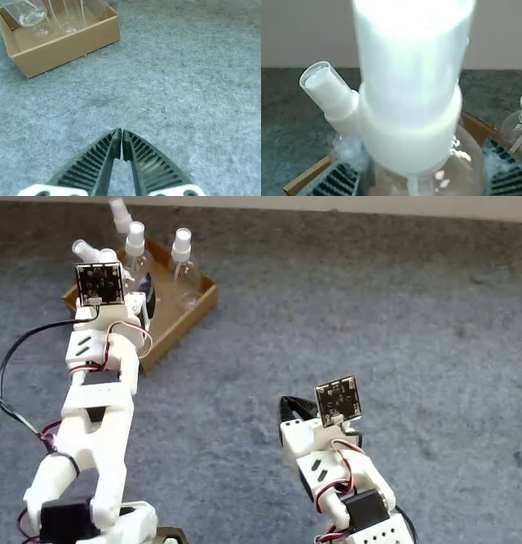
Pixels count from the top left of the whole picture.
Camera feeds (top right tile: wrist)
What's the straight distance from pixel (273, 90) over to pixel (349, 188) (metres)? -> Roughly 0.325m.
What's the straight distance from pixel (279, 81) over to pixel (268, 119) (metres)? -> Roughly 0.076m.
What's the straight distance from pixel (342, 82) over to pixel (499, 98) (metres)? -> Roughly 0.224m.
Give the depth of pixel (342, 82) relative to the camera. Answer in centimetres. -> Roughly 14.7cm.
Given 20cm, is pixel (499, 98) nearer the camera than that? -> No
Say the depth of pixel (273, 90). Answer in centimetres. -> The depth is 38.5cm.
